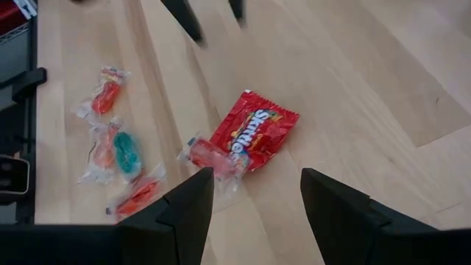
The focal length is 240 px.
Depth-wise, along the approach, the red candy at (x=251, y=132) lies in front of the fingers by 11 cm.
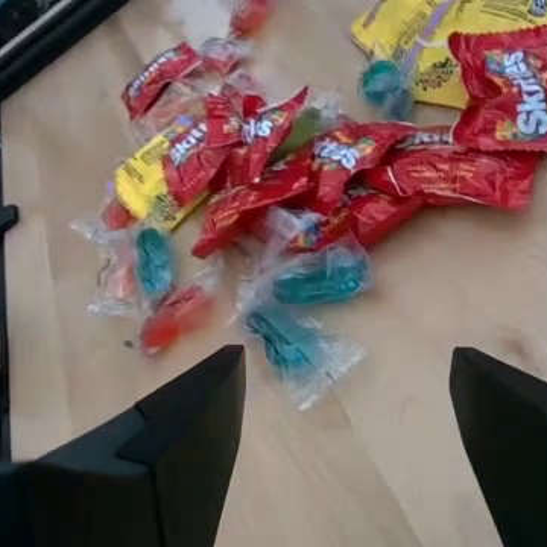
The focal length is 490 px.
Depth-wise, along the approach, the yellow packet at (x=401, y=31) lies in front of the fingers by 26 cm.
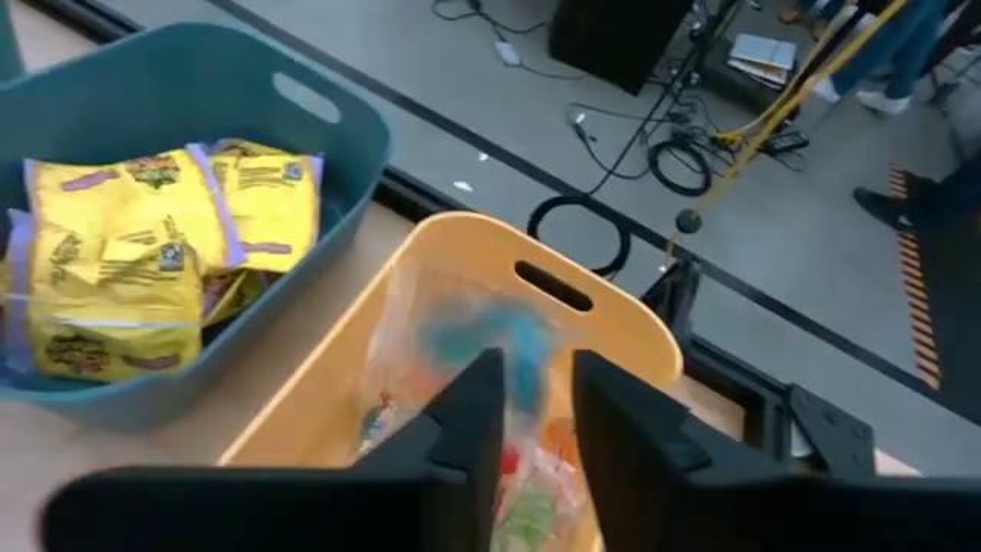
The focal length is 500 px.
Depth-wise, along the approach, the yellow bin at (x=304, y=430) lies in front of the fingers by 7 cm.
